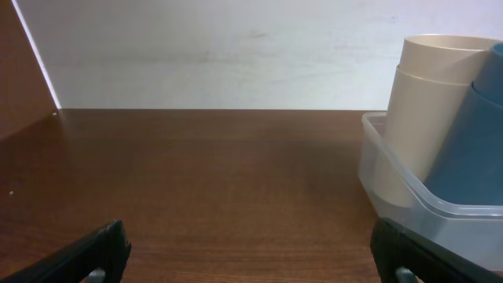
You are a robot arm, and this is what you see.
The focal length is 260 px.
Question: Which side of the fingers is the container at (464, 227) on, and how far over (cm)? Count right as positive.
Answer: 18.0

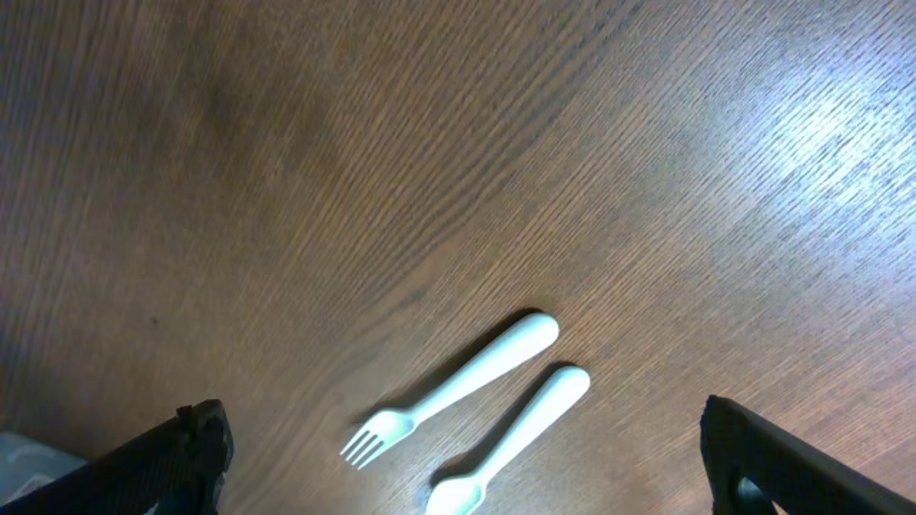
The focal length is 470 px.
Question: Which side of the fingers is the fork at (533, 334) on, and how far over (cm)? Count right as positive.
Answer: 4.1

